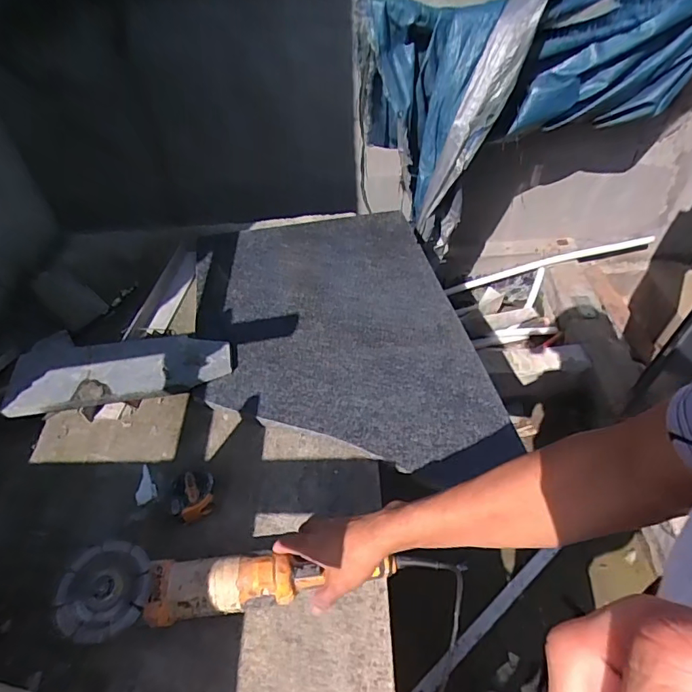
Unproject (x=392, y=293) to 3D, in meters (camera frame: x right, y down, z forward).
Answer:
(0.097, -0.110, 1.006)

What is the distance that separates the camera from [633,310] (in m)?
2.119

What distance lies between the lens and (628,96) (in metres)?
1.320

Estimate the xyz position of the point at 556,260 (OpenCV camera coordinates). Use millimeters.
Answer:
(871, -355, 2007)

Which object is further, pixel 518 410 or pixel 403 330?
pixel 518 410

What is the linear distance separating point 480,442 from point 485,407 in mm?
67

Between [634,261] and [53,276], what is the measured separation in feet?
7.050

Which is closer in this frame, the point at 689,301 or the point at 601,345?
the point at 601,345

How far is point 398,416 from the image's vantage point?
0.801 metres

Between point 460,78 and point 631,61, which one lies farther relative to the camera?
point 631,61

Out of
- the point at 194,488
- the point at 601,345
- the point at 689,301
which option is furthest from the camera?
the point at 689,301

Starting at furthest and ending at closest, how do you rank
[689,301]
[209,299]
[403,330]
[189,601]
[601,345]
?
[689,301] > [601,345] > [209,299] > [403,330] > [189,601]

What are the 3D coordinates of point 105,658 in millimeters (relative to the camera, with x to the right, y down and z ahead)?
(-299, 388, 602)

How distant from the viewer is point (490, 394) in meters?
0.818

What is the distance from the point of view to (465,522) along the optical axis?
1.485 ft

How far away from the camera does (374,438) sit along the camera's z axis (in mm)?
774

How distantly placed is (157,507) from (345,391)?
34.5 cm

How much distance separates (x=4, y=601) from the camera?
0.652m

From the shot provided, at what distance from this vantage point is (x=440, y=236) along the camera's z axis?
4.709 ft

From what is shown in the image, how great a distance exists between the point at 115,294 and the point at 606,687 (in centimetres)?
112.1

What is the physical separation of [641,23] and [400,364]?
109.6 cm

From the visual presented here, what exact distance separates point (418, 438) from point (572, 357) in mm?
1099

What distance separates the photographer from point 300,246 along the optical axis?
1147 millimetres
